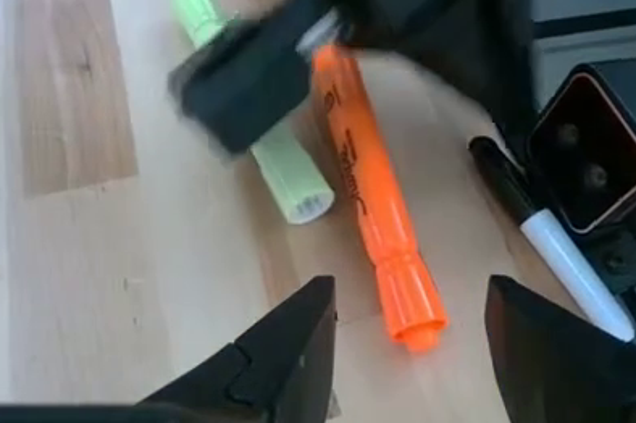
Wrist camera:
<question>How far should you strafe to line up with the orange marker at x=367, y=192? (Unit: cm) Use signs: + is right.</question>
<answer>-1.0</answer>
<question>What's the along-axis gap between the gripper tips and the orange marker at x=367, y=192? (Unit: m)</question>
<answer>0.073</answer>
